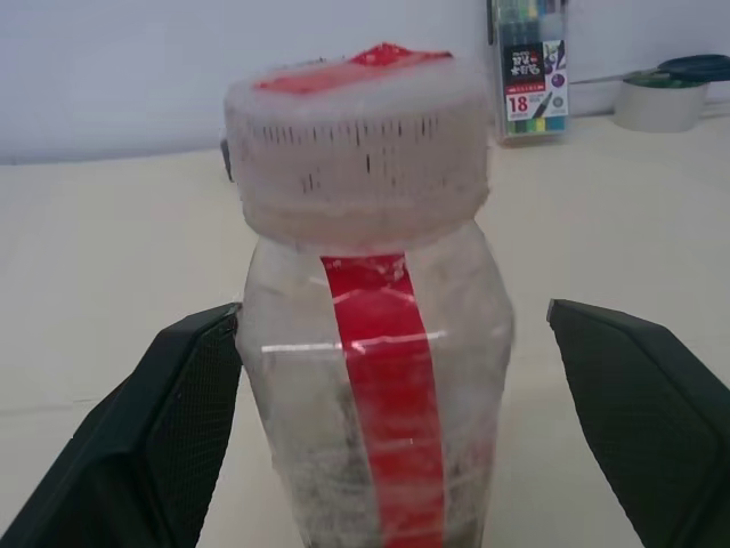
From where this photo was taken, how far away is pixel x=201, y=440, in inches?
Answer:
2.8
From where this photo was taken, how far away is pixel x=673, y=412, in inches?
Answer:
2.5
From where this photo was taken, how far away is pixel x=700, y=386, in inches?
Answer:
2.5
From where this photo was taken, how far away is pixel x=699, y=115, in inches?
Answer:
19.4
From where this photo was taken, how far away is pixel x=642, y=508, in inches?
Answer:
2.8
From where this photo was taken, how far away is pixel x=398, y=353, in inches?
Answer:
2.7
